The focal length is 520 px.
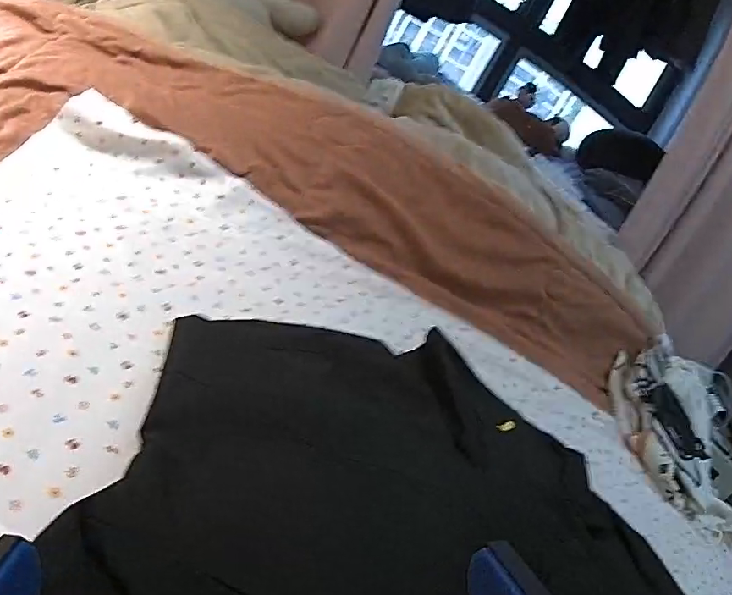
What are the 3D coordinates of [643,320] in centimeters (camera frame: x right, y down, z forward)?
(50.2, 1.7, 84.1)

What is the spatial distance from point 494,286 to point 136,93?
1.726 feet

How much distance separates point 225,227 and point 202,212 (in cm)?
3.1

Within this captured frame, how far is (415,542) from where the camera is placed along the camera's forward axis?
28.8cm

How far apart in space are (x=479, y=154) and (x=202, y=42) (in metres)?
0.471

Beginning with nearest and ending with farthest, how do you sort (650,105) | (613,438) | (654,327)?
(613,438) → (654,327) → (650,105)

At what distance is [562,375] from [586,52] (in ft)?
5.732

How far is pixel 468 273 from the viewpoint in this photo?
27.76 inches

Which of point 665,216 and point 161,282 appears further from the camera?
point 665,216

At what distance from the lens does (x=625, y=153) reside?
1745 mm

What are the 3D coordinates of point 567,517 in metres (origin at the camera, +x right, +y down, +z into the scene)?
(0.186, 0.180, 0.406)

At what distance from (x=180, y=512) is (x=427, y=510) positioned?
0.170 m

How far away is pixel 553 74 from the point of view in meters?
2.106

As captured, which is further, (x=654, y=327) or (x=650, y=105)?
(x=650, y=105)

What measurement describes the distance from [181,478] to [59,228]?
0.919 ft

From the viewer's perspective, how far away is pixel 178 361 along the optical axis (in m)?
0.315

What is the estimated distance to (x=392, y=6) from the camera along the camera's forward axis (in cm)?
122.7

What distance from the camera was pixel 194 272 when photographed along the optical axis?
446 mm

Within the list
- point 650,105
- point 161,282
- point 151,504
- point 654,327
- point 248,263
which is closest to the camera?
point 151,504

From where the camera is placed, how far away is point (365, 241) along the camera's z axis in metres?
0.652

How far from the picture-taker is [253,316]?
43.9 cm

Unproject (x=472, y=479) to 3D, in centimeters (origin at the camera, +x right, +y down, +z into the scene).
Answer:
(8.6, 13.4, 37.6)
